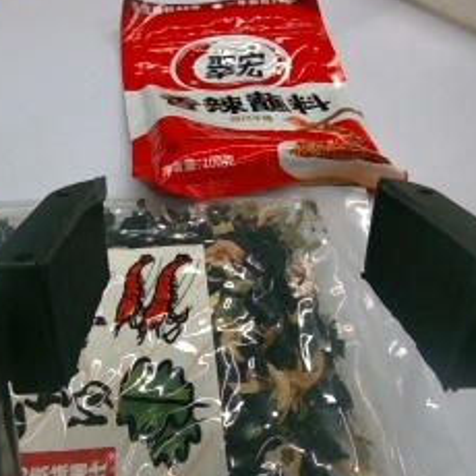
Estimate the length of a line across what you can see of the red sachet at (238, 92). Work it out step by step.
True size ≈ 15.1 cm
Opposite edges: (125, 101), (344, 84)
Size in pixels = √((344 − 125)² + (101 − 84)²) = 220 px
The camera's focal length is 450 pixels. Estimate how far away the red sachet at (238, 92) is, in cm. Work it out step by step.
Depth = focal length × true size / size in pixels = 450 × 15.1 / 220 = 30.9 cm
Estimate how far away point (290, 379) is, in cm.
15.6
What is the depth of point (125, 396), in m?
0.149
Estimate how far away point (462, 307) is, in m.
0.080
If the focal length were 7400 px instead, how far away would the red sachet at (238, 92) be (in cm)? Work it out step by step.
Depth = focal length × true size / size in pixels = 7400 × 15.1 / 220 = 507.9 cm
